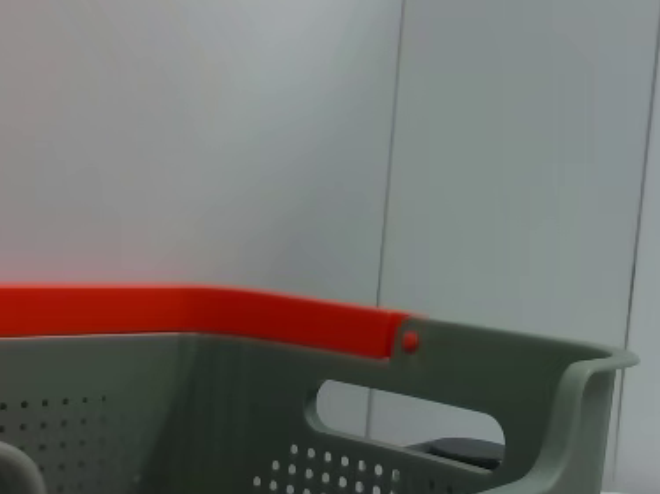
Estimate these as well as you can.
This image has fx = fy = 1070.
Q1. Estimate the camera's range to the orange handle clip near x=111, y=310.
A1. Approximately 51.3 centimeters

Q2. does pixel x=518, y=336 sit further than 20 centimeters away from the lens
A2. Yep

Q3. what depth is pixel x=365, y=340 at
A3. Approximately 50.5 centimeters

